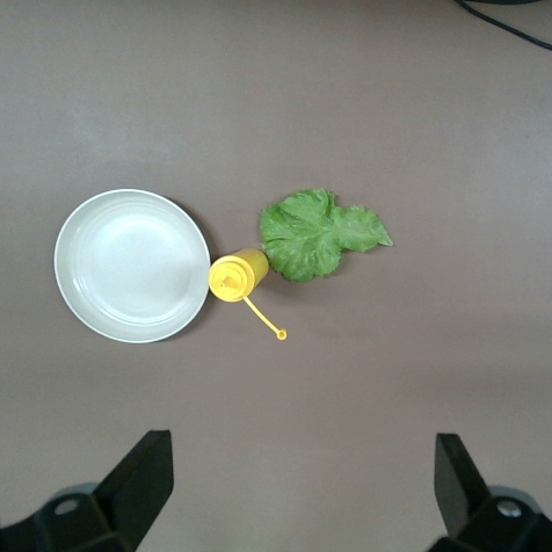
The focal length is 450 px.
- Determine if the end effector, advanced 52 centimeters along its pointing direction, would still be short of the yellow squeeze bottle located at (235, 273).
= no
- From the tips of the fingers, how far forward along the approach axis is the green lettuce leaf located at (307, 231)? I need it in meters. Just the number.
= 0.429
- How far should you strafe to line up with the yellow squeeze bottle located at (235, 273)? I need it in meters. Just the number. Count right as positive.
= -0.088
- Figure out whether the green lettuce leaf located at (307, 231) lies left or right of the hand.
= left
